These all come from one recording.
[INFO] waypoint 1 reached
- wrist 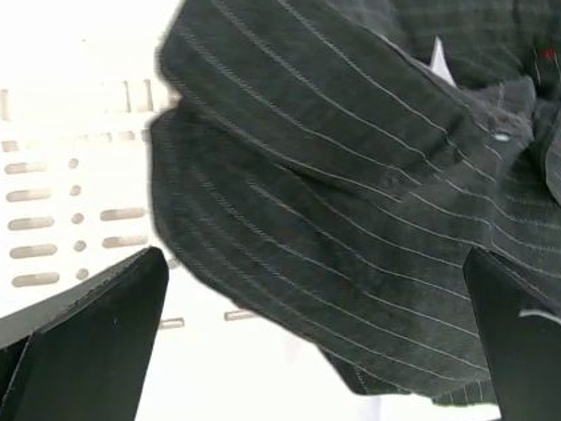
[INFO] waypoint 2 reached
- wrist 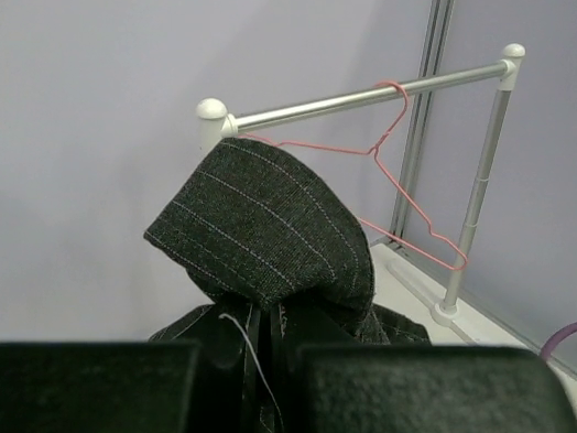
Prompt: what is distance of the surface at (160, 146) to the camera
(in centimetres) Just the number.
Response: 68.4

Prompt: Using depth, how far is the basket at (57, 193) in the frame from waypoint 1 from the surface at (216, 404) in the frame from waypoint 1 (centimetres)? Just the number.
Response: 18.1

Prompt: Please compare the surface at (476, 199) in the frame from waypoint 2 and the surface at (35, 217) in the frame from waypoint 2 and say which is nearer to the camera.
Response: surface at (35, 217) in the frame from waypoint 2

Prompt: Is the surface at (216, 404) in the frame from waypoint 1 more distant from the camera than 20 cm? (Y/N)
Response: Y.

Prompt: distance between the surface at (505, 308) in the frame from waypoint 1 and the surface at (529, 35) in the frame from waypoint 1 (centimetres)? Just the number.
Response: 26.6

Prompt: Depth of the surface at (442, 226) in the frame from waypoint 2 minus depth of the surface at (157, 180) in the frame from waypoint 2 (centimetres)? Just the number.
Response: 37.9

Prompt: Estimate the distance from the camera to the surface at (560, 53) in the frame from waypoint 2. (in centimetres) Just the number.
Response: 74.7

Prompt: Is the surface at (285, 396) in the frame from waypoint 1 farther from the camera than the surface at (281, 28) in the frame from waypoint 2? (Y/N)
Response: N.

